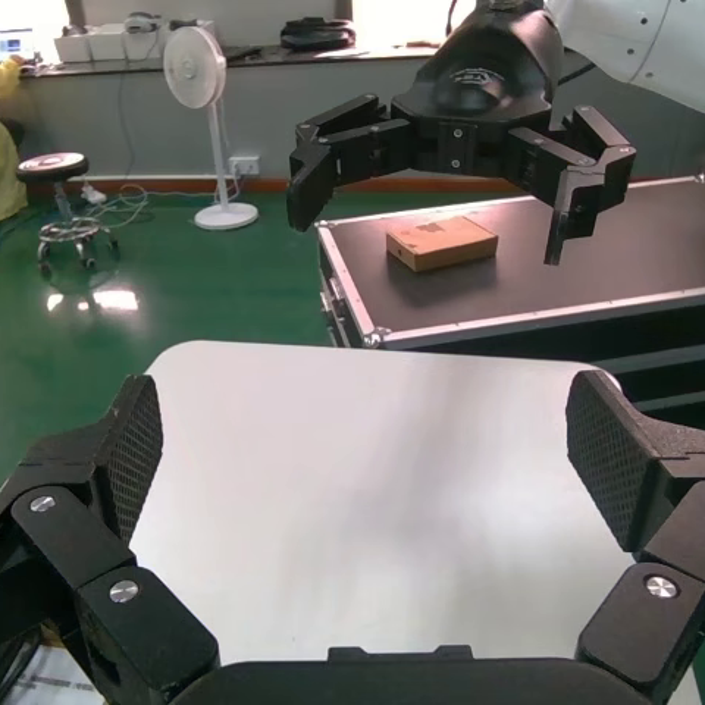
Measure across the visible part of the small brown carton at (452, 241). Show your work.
Physical size ≈ 26.2 cm
Opposite edges: (391, 254), (494, 233)
Size in pixels = √((494 - 391)² + (254 - 233)²) = 105 px
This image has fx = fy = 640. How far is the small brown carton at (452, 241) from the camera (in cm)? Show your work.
Distance = focal length · physical size / size in pixels = 640 · 26.2 / 105 = 159.7 cm
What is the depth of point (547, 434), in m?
0.659
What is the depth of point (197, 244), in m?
3.102
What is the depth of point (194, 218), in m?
3.327
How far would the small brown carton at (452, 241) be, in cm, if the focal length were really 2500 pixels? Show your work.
Distance = focal length · physical size / size in pixels = 2500 · 26.2 / 105 = 623.8 cm
